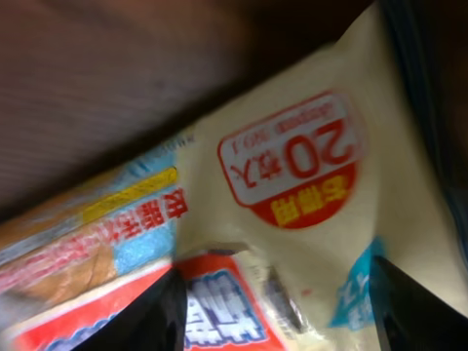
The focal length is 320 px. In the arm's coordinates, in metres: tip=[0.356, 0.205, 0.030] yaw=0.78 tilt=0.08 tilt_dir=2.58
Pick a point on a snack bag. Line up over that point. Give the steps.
Snack bag: pixel (286, 190)
Where the gripper would land: (266, 289)
Offset right in the image ≈ 0.005 m
Offset up in the image ≈ 0.029 m
Image right, in the arm's axes = (cos(yaw), sin(yaw)) = (cos(0.78), sin(0.78)) = (0.711, 0.703)
Image up, in the arm's axes = (-sin(yaw), cos(yaw)) = (-0.703, 0.711)
Move = offset right × image right + offset up × image up = 0.005 × (0.711, 0.703) + 0.029 × (-0.703, 0.711) = (-0.017, 0.024) m
New position = tip + move = (0.356, 0.205) + (-0.017, 0.024) = (0.339, 0.229) m
Length of the move = √((-0.017)² + 0.024²) = 0.029 m
Lined up to begin with (within 0.02 m)? 0.029 ≥ 0.02, so no
